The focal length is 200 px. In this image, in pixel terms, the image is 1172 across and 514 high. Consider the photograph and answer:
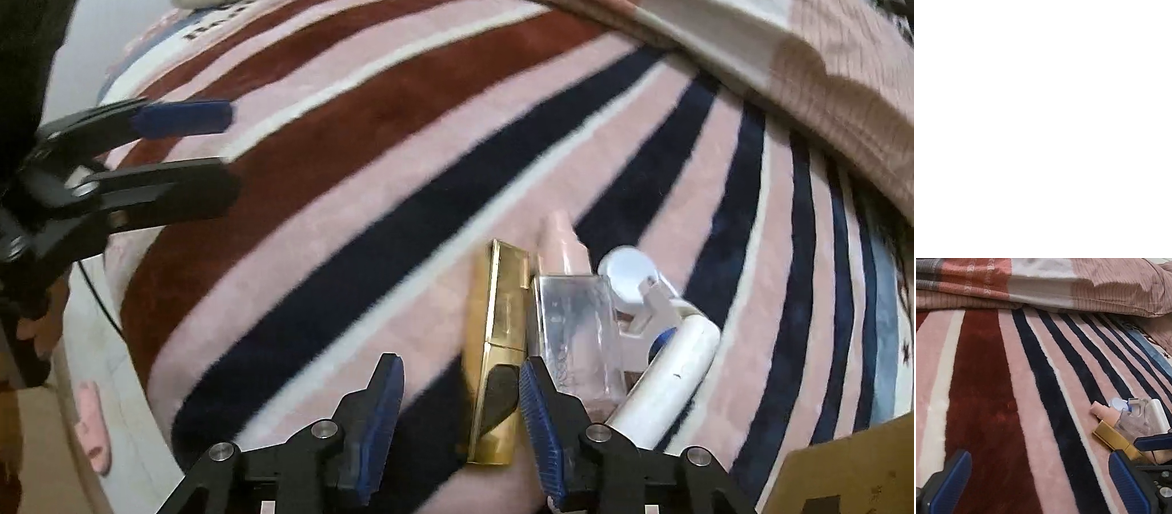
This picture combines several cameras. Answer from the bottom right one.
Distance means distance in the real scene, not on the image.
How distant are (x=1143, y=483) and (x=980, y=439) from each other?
141 millimetres

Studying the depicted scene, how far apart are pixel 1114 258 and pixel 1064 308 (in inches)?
10.67

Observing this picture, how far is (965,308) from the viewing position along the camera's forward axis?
0.39 m

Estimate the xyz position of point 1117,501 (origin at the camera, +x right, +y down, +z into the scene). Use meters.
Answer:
(0.071, 0.109, 0.159)

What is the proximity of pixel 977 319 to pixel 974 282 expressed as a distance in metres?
0.09

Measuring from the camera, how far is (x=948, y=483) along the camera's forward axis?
7.8 centimetres

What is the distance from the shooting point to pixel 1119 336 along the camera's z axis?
20.58 inches

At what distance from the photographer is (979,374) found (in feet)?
0.78

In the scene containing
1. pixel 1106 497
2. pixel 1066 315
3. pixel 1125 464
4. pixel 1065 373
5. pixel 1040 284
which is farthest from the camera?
pixel 1066 315

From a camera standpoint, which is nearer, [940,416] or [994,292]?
[940,416]

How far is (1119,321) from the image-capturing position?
651 millimetres

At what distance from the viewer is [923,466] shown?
0.13 meters

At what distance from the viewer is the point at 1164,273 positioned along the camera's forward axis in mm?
517

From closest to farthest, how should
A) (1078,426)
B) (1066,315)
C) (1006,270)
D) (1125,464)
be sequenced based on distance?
(1125,464) < (1078,426) < (1006,270) < (1066,315)

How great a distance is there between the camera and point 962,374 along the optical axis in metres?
0.23

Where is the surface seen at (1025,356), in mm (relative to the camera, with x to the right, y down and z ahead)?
(-28, -45, 303)

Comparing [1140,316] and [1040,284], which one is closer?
[1040,284]

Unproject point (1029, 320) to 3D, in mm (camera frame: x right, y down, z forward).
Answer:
(-31, -148, 429)

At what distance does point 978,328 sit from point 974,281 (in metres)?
0.13

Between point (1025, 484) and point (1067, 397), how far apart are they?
0.13 meters

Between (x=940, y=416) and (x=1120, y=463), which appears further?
(x=940, y=416)

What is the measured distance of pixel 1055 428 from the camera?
0.685 feet

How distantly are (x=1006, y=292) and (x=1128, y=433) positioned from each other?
374mm
